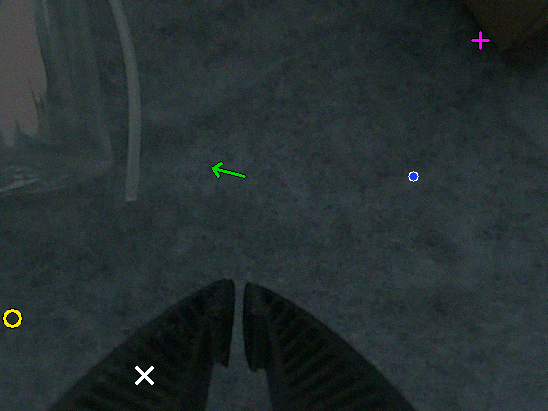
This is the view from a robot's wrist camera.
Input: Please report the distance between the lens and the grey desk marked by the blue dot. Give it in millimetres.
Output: about 142 millimeters
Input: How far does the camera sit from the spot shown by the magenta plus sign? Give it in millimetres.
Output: about 147 millimeters
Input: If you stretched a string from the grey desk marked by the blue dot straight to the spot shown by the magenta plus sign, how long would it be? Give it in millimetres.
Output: about 44 millimeters
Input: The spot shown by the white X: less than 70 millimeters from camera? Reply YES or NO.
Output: NO
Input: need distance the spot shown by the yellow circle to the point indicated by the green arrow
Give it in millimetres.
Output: about 66 millimeters
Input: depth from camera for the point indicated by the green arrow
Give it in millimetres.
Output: about 144 millimeters
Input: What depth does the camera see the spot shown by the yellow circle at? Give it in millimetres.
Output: about 139 millimeters
